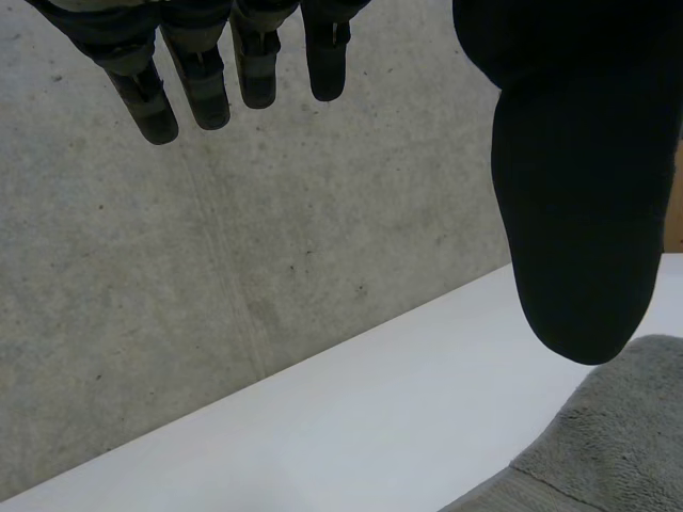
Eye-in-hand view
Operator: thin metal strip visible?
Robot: no
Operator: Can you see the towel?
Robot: yes
